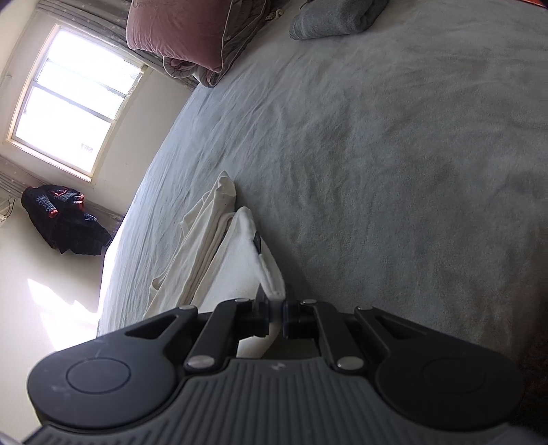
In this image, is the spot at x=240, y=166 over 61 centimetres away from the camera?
No.

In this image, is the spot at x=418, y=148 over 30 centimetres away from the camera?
No.

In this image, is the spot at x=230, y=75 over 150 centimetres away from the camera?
No.

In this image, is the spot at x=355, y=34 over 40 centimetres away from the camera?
No.

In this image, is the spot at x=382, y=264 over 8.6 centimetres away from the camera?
Yes.

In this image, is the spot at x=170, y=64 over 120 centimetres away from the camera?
No.

